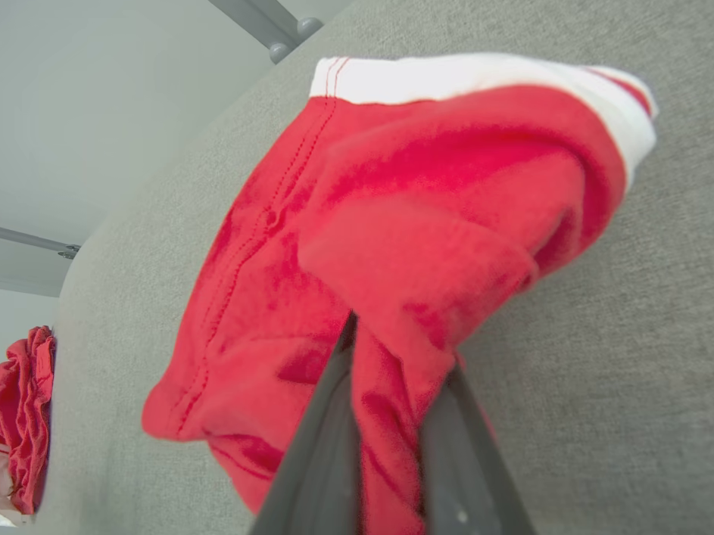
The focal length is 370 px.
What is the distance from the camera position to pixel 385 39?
0.23m

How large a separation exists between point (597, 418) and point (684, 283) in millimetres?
50

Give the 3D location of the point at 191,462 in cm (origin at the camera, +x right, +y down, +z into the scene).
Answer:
(-10.7, 12.7, 24.8)

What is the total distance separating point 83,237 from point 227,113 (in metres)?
1.05

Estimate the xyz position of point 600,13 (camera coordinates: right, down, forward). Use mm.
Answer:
(101, -105, 145)

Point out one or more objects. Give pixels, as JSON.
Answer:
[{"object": "garment", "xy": [385, 221]}]

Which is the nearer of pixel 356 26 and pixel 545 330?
pixel 545 330

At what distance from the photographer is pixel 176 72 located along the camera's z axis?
65.0 centimetres

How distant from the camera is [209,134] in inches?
14.82

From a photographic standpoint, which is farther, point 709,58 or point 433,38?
point 433,38

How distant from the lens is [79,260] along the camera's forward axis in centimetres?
56.3

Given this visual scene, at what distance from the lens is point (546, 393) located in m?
0.13

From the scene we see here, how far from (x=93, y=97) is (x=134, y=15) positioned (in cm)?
21.0

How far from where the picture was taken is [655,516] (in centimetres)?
10.2

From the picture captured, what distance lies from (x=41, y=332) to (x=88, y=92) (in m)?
0.42

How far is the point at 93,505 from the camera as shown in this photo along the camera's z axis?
33.8 cm

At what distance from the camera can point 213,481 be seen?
22.9cm

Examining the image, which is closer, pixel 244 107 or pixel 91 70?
pixel 244 107
